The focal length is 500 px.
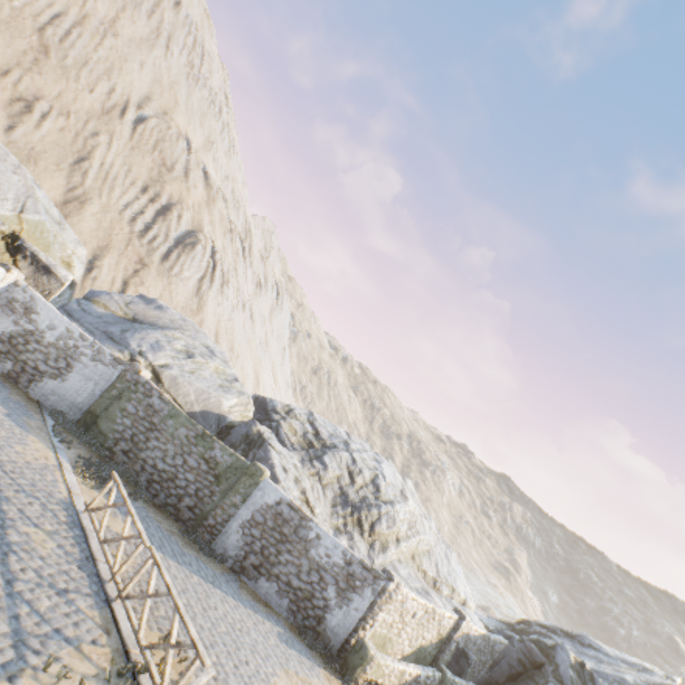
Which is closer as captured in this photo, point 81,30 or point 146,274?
point 146,274

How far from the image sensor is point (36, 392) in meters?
19.7

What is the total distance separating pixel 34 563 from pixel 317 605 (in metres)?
9.10

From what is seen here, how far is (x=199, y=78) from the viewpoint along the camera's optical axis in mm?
74430

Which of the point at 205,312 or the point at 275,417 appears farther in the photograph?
the point at 205,312

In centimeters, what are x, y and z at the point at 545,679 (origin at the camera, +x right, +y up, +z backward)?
(859, -1420, -1976)

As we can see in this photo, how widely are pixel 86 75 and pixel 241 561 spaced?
168 ft

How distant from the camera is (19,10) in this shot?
4607 cm

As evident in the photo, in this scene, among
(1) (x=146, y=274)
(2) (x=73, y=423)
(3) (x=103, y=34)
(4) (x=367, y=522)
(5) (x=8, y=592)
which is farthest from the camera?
(3) (x=103, y=34)

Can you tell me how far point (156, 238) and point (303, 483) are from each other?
33.9 m

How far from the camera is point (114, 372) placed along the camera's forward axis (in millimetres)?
20007

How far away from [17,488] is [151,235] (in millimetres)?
38257

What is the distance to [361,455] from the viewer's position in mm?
30091

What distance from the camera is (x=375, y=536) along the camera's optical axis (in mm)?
24098

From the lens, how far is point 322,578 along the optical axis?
657 inches

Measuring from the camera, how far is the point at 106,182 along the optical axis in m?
46.2

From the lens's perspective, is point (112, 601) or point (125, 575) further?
point (125, 575)

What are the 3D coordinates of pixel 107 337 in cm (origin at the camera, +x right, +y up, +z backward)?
(-972, 15, -2197)

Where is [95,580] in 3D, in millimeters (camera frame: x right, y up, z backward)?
(-5338, -5224, -11317)

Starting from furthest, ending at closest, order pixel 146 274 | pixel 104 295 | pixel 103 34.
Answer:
pixel 103 34, pixel 146 274, pixel 104 295

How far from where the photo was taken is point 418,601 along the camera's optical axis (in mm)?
17824

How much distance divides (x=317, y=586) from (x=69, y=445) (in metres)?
9.67

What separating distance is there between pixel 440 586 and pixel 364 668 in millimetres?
13089
